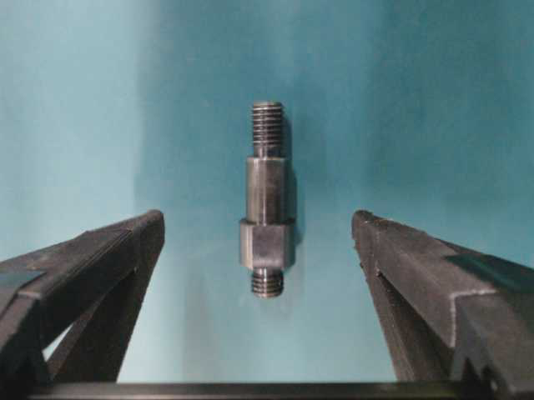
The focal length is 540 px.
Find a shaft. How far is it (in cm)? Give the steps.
Pixel: (268, 197)
Edge pixels: (265, 297), (271, 102)
Apparent size = sqrt((271 - 265)^2 + (297 - 102)^2) = 195 px
Real size: about 6.7 cm
Depth = focal length * real size / apparent size = 540 * 6.7 / 195 = 18.6 cm
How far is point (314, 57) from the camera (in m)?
0.183
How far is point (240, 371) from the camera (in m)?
0.210
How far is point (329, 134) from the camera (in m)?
0.190
